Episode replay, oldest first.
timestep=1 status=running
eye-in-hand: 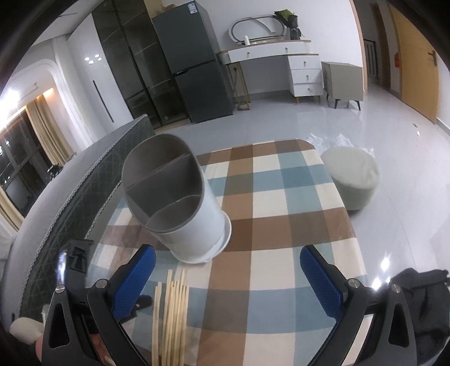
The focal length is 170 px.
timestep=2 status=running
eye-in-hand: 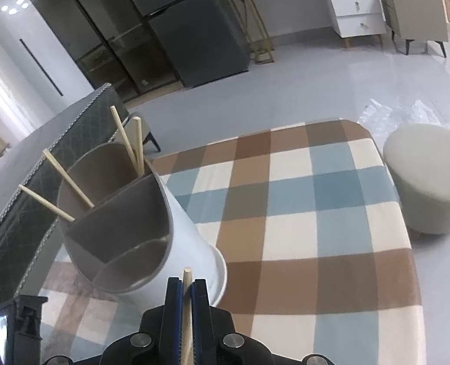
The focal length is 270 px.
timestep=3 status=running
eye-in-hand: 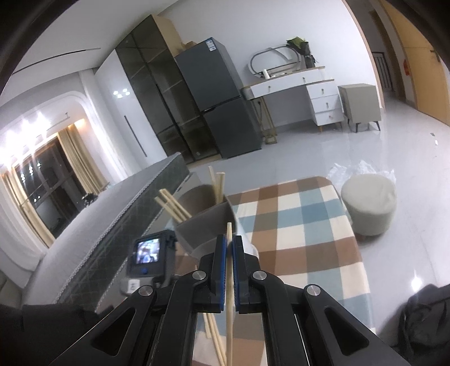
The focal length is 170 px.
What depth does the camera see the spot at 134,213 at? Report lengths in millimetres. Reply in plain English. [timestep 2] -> That's 229 mm.
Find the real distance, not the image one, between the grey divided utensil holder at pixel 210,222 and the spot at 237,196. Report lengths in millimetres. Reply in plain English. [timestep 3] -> 289 mm
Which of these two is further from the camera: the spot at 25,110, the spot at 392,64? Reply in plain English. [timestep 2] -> The spot at 25,110, I'd say.
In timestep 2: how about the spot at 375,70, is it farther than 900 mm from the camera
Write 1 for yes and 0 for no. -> 1
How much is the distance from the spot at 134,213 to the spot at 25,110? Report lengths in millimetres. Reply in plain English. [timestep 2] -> Around 2694 mm.
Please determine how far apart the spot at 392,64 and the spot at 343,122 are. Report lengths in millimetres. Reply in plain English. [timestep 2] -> 1264 mm
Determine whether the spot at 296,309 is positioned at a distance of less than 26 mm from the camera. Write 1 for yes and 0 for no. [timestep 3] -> 0
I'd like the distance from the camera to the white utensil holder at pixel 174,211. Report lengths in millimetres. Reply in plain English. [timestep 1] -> About 210 mm from the camera.
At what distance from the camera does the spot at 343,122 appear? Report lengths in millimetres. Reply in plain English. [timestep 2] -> That's 412 mm.
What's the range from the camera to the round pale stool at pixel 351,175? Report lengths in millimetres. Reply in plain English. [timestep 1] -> Around 505 mm.
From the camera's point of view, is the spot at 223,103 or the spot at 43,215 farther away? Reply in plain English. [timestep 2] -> The spot at 223,103 is further.
